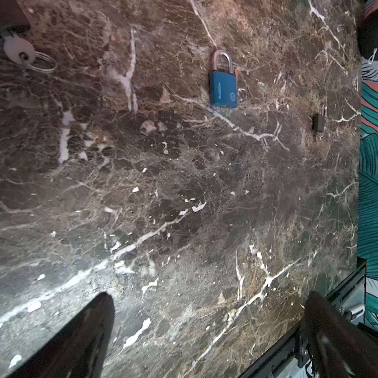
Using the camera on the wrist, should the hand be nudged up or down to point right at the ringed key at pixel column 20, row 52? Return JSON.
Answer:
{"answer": "up"}
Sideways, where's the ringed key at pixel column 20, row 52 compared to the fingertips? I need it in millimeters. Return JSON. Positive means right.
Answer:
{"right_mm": -130}
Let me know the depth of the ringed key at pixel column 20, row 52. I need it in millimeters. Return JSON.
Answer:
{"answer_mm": 149}
